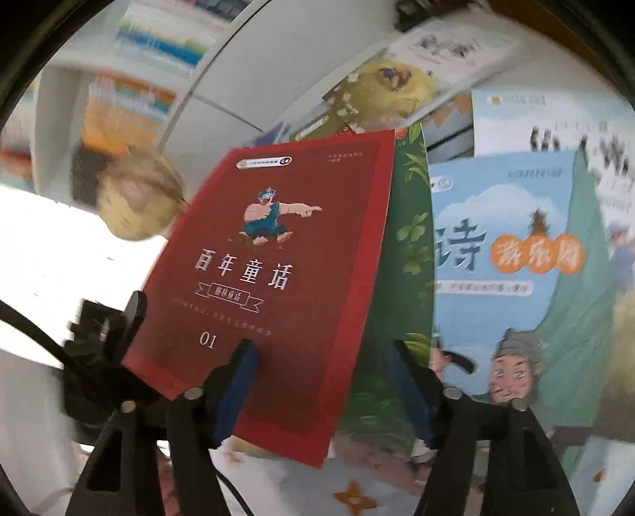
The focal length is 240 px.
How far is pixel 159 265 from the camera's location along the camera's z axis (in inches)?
6.26

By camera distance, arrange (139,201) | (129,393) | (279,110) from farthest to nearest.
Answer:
(279,110) → (139,201) → (129,393)

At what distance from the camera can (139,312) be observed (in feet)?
0.303

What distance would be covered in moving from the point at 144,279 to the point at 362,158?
1.883 meters

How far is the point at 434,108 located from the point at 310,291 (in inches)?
7.12

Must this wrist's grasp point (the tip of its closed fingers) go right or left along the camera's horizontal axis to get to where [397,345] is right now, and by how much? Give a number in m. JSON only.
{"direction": "right", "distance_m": 0.034}

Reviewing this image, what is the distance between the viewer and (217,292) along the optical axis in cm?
13.8

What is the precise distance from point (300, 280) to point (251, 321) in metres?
0.034

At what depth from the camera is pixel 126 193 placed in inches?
11.62

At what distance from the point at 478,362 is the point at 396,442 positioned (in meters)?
0.063

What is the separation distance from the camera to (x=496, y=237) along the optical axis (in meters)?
0.104

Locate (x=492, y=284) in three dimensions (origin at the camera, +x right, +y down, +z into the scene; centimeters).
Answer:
(8.8, 0.2, 10.3)

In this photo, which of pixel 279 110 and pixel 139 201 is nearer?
pixel 139 201

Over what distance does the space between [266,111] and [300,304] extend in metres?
0.412

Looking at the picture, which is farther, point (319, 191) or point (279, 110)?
point (279, 110)

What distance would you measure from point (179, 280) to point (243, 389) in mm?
97

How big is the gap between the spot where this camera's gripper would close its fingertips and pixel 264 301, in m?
0.041

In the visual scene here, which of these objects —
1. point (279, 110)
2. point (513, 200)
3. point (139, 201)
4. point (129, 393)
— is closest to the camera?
point (513, 200)

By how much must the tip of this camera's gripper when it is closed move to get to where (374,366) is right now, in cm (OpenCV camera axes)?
(3.0, 1.2, 0.4)

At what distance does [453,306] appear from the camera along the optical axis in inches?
4.58

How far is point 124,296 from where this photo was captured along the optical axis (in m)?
1.323

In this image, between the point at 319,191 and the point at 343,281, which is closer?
the point at 343,281

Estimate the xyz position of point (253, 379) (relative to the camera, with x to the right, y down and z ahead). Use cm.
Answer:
(-3.1, 4.6, 10.4)

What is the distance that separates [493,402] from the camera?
0.290 ft

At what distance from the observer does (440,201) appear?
13.2cm

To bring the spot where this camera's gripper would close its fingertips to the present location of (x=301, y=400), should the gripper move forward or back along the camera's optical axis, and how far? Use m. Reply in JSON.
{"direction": "back", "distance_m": 0.026}

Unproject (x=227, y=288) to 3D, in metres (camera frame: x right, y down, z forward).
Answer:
(-0.055, 0.004, 0.138)
